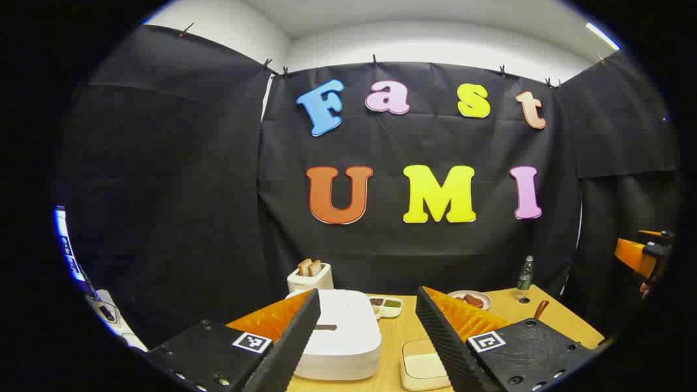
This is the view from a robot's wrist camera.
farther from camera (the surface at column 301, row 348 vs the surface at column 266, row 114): The surface at column 266, row 114.
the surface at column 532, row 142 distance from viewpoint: 74.2 centimeters.
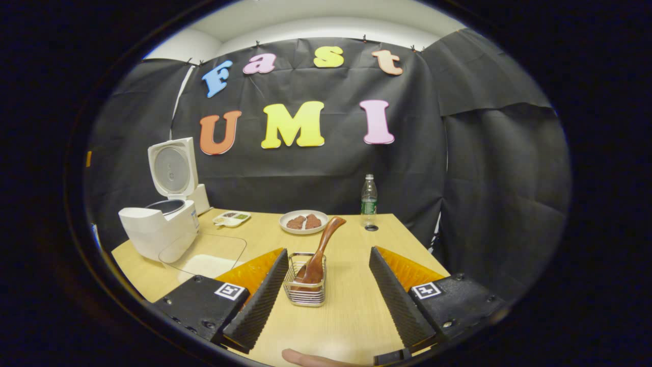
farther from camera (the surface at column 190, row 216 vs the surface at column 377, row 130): The surface at column 377, row 130.
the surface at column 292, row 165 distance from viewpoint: 84.0 centimeters.
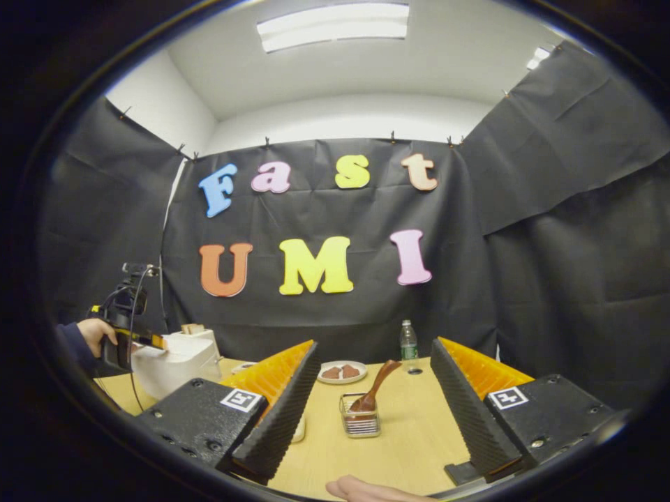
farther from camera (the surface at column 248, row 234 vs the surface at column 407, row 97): The surface at column 407, row 97.
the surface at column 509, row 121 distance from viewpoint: 61.9 centimeters.
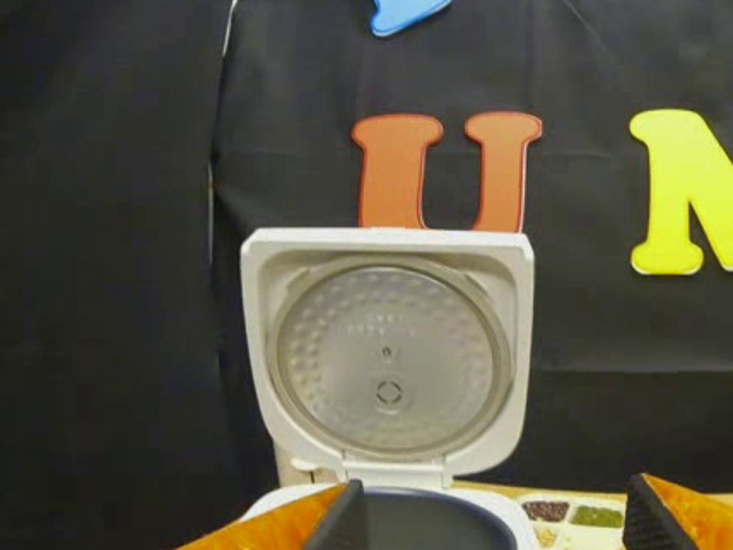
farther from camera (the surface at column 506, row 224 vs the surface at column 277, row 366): The surface at column 506, row 224.
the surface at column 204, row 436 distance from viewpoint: 93.3 centimeters.
